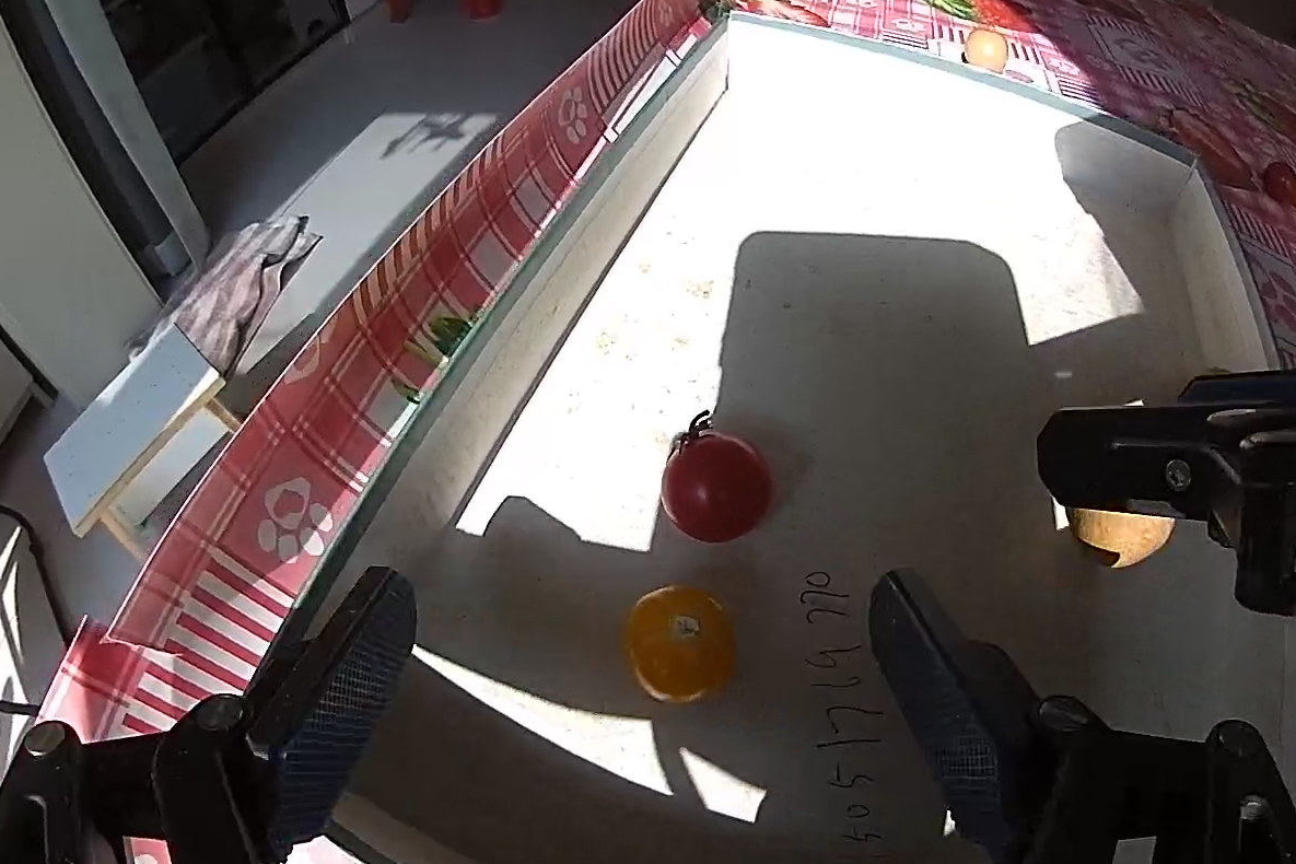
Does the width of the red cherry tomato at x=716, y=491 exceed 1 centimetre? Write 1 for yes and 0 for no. 1
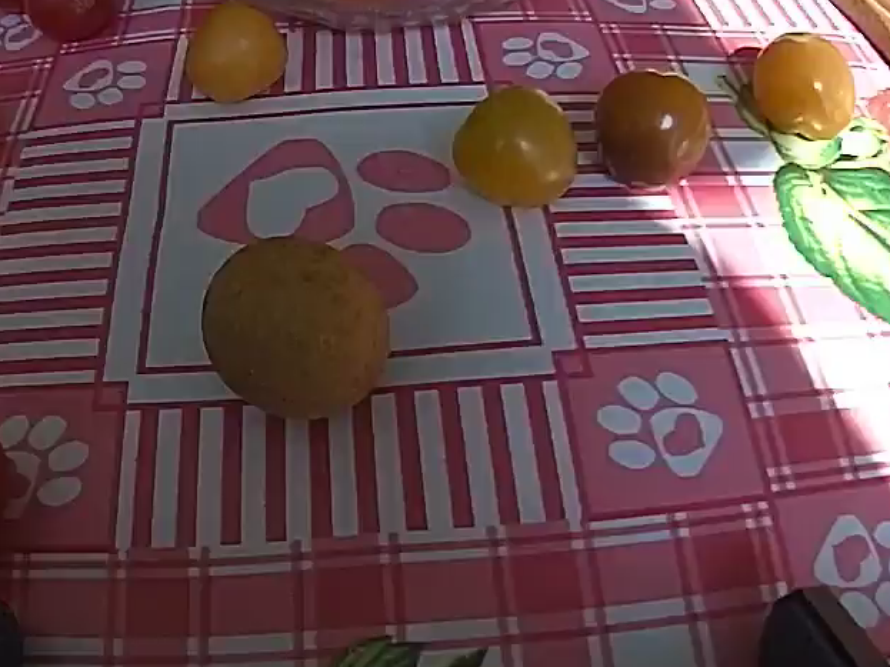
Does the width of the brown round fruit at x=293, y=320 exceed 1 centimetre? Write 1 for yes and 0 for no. 1
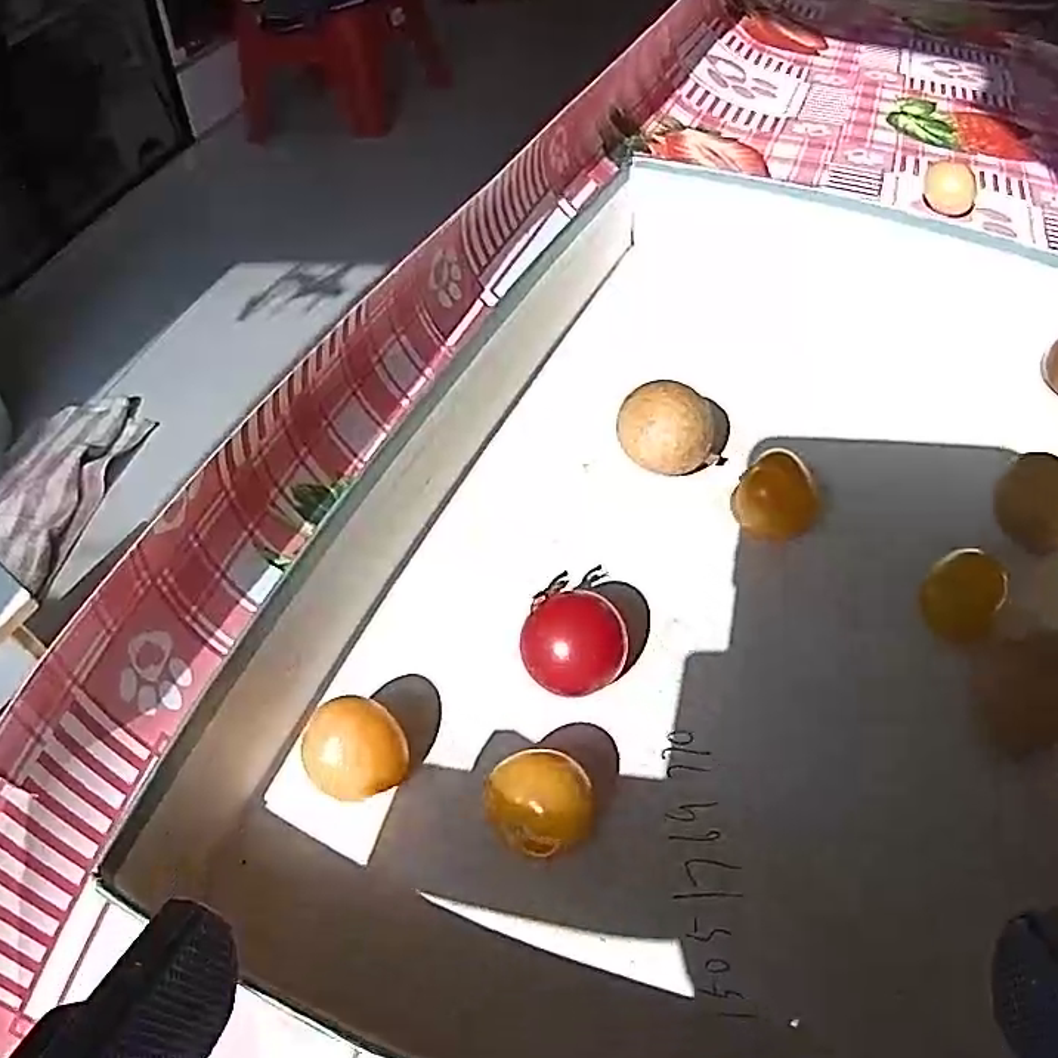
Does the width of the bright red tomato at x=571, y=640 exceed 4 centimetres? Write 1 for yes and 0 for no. 0
